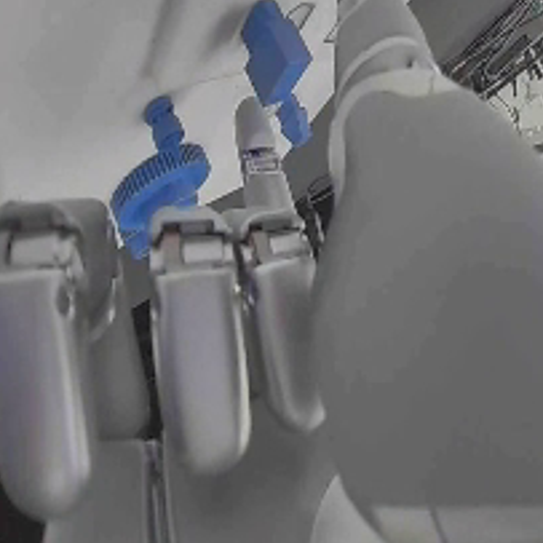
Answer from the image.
Input: nearer the camera? pixel (153, 119) or pixel (290, 76)
Output: pixel (290, 76)
Input: ok so pixel (119, 143) and pixel (33, 68), which one is further away from the camera in this shot
Output: pixel (119, 143)
Input: Let me know the depth of pixel (201, 124). No need to be exact.
Output: 19cm
Input: Where along the depth axis is pixel (84, 84), counting from the camera? No need to be exact.
Output: 11cm
Input: From pixel (33, 68), how far is pixel (73, 6)? No need to be exact.
Output: 2cm
Input: what's the real distance pixel (201, 124) to pixel (119, 143)
No need to be exact.
Output: 5cm
Input: Pixel (73, 6) — depth? No need to be exact.
Output: 8cm
